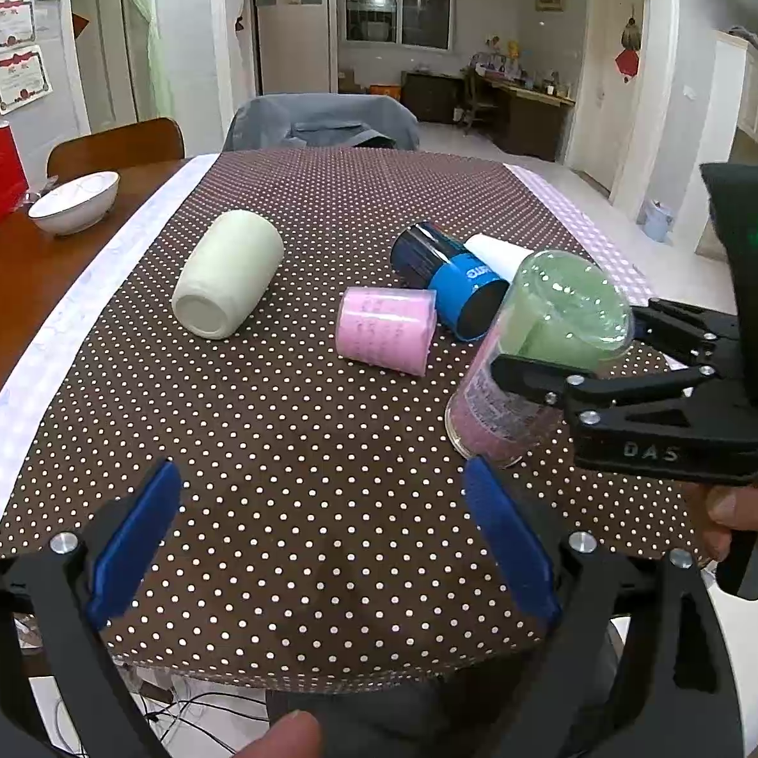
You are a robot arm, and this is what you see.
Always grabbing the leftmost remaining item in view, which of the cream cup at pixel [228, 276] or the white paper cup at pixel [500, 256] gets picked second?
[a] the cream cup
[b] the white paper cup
b
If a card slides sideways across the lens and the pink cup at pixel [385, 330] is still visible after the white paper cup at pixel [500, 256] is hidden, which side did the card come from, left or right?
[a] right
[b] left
a
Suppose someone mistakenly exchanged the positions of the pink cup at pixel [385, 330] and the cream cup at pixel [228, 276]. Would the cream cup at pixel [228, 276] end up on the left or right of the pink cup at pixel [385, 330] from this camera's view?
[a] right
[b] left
a
